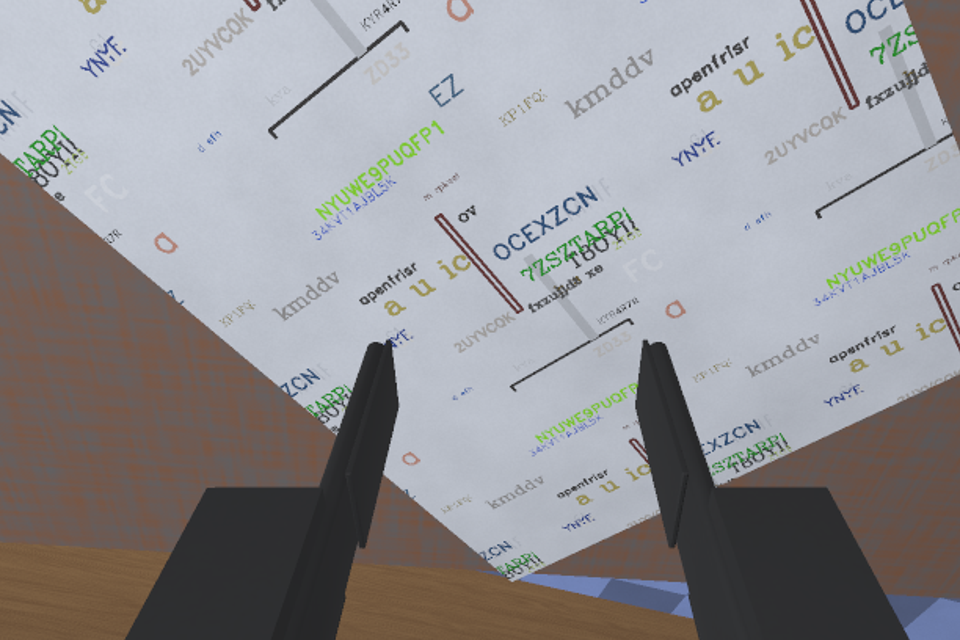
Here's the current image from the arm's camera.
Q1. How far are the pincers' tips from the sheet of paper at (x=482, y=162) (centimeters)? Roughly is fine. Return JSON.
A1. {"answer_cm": 8}

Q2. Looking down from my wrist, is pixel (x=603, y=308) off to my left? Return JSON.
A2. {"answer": false}

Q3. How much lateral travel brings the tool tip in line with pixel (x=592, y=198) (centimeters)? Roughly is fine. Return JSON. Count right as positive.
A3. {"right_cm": 2}

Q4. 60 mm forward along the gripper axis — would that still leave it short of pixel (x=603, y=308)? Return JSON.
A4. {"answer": true}

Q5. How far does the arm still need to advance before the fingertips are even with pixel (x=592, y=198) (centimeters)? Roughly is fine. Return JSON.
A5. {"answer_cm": 8}

